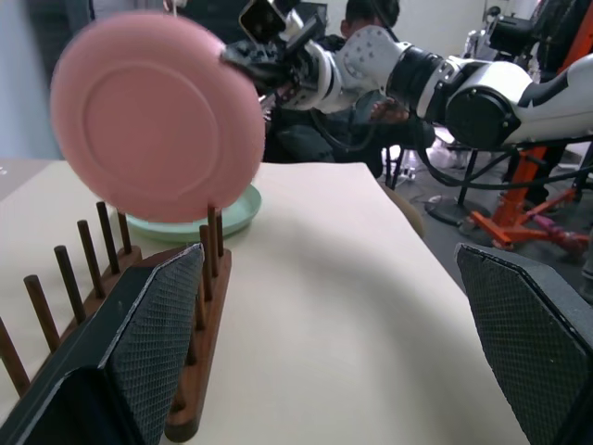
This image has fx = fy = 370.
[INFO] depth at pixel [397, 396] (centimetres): 28.0
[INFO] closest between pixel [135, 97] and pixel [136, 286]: pixel [136, 286]
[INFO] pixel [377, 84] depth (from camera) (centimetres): 41.2
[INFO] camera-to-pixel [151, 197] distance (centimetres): 34.1
